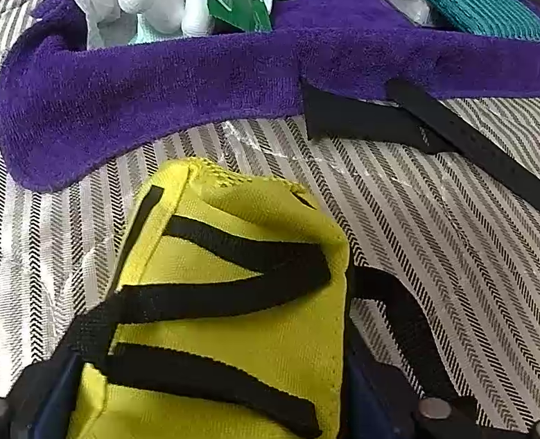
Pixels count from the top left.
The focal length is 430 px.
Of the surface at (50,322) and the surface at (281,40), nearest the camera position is the surface at (50,322).
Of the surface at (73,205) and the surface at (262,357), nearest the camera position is the surface at (262,357).
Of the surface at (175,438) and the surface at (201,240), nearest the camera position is the surface at (175,438).
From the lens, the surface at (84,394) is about 8.2 cm away.
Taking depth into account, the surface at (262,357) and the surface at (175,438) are 2.8 cm apart.
